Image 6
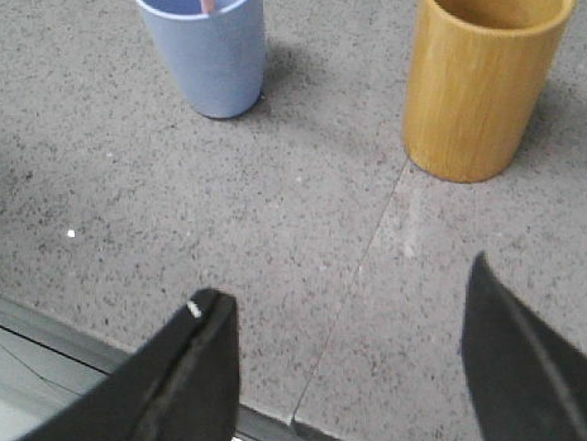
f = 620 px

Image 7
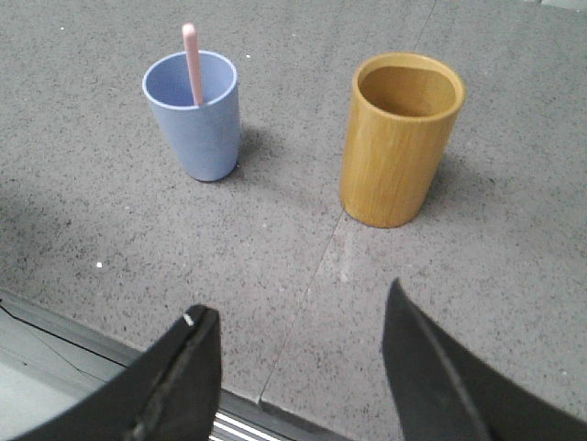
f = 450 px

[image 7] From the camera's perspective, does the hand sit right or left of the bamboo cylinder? left
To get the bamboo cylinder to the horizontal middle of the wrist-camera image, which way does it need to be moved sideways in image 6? left
